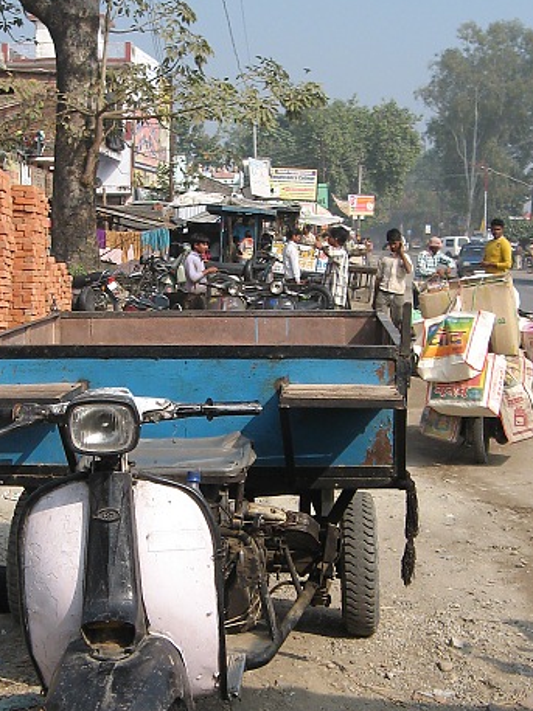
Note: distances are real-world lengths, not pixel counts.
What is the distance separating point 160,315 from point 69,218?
11.1 meters

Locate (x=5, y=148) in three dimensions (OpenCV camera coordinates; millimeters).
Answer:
(-3774, -2982, 17887)

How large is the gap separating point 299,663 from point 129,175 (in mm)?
39026

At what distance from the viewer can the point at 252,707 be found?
15.9ft

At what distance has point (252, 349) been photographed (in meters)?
5.02

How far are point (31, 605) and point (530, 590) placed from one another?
375cm

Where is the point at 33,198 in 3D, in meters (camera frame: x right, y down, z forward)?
(-2.50, -1.68, 13.24)

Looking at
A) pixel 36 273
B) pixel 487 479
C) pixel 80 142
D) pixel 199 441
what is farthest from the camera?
pixel 80 142

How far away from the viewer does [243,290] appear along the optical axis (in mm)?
19137

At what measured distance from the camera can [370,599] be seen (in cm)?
551

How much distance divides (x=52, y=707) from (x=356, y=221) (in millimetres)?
75757

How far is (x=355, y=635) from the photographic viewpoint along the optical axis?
5.68 metres

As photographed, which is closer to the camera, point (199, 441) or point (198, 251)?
point (199, 441)

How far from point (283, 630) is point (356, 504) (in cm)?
93

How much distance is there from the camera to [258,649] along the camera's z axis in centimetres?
452

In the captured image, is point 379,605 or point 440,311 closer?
point 379,605

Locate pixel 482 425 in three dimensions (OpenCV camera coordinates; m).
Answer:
(1.73, 0.57, 10.00)

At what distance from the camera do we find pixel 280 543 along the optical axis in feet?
16.7

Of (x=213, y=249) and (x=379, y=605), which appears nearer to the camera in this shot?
(x=379, y=605)

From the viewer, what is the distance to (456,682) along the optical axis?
17.0 ft

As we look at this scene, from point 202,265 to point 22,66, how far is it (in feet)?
60.2

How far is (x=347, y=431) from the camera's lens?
16.4 feet

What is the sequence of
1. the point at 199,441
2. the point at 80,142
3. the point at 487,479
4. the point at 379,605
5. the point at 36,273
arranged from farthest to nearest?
the point at 80,142 → the point at 36,273 → the point at 487,479 → the point at 379,605 → the point at 199,441
